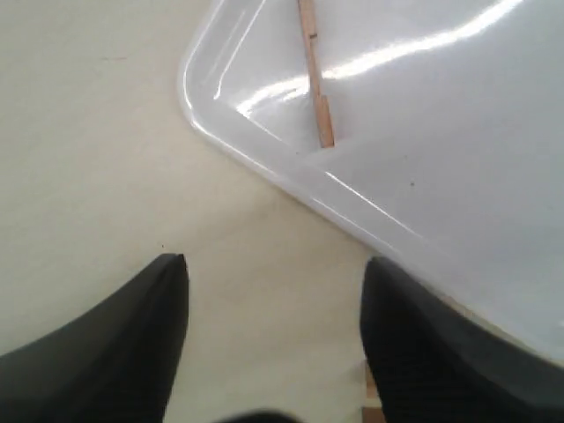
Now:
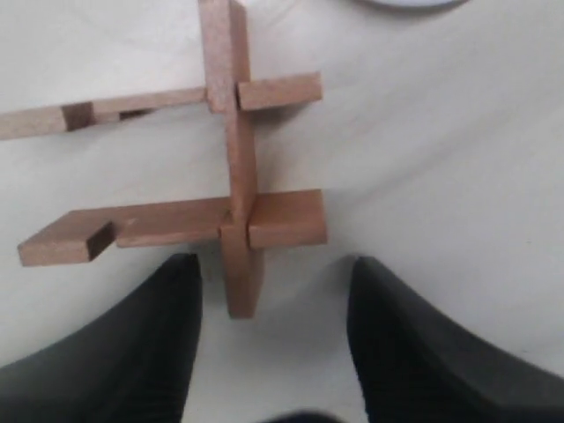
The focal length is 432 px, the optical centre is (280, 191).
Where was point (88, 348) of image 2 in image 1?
on the gripper
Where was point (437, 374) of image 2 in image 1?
on the gripper
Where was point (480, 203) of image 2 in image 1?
out of view
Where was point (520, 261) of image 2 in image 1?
out of view
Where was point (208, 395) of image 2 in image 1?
out of view
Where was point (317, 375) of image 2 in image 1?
out of view
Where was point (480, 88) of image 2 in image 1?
out of view
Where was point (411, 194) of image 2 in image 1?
out of view
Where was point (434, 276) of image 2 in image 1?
out of view
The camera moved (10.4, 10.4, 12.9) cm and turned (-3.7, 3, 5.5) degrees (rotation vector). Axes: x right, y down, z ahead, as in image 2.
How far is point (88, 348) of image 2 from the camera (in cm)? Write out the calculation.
Same point in image 1: it moves with the camera, so can't triangulate
Depth: about 7.0 cm
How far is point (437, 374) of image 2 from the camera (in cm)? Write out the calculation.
Same point in image 1: it moves with the camera, so can't triangulate
Depth: about 6.3 cm
